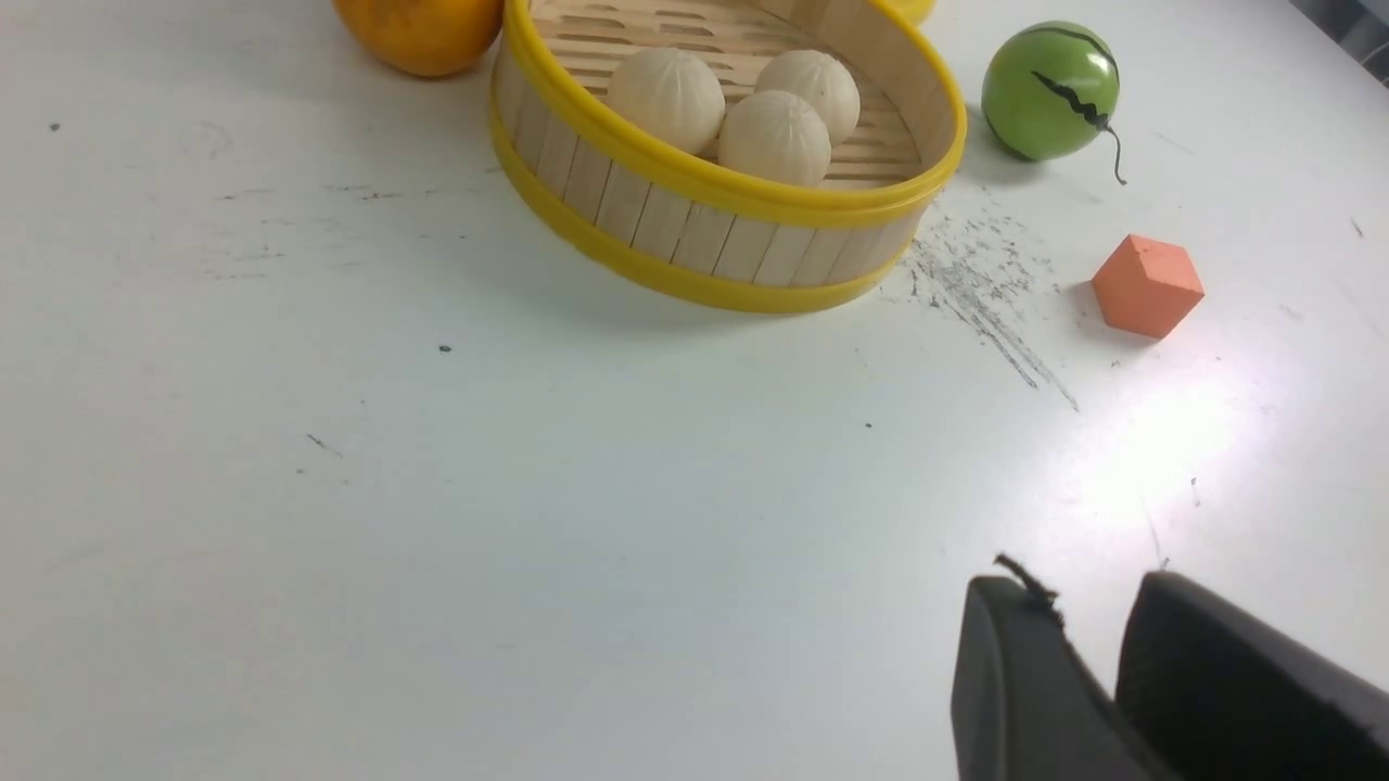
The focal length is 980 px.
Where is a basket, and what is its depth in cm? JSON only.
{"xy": [740, 242], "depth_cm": 41.2}
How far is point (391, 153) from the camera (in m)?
0.44
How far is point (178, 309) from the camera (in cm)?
35.6
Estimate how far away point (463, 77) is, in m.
0.49
